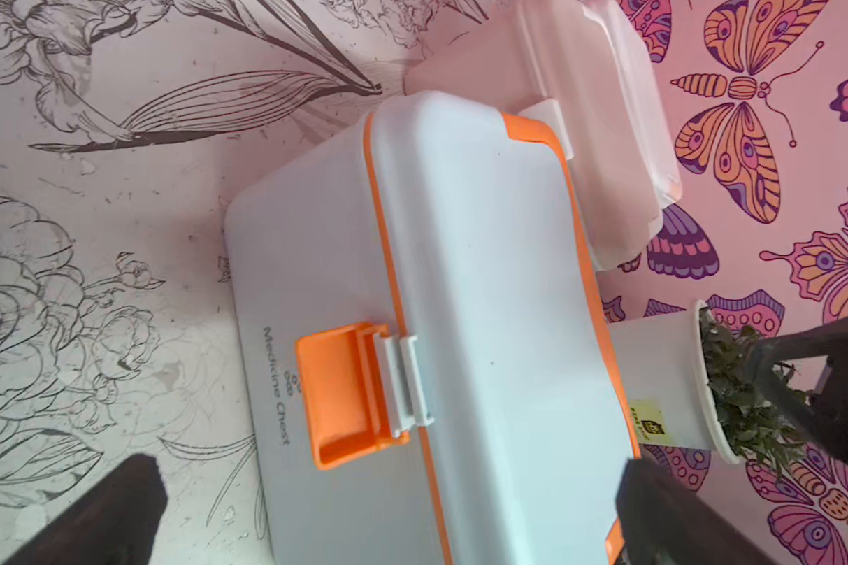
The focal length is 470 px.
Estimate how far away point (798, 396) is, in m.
0.217
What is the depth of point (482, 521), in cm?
16.4
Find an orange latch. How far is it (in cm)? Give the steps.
Pixel: (334, 354)
Opposite edges: (304, 404), (383, 388)
Size in pixels = √((383 − 304)² + (404 − 388)²) = 81 px
True size ≈ 3.0 cm
Depth = focal length × true size ÷ size in pixels = 470 × 3.0 ÷ 81 = 17.4 cm
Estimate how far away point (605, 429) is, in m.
0.237
